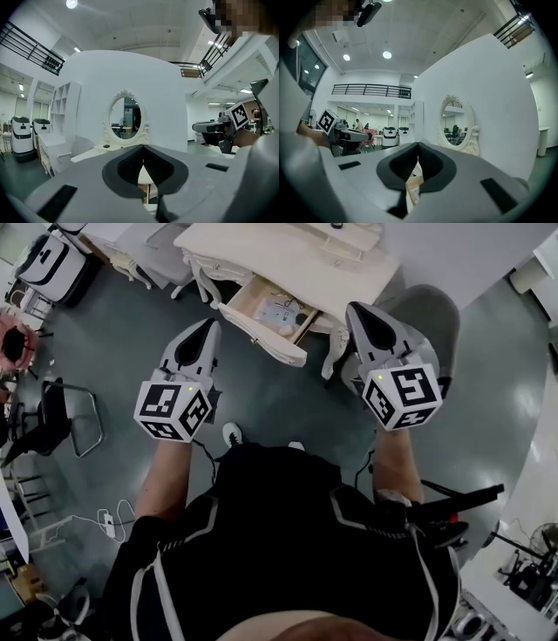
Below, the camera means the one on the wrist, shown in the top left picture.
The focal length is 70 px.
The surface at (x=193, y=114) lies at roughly 133.1 in from the camera.
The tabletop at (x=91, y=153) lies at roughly 28.5 in from the camera.
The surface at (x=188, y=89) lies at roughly 100.8 in from the camera.
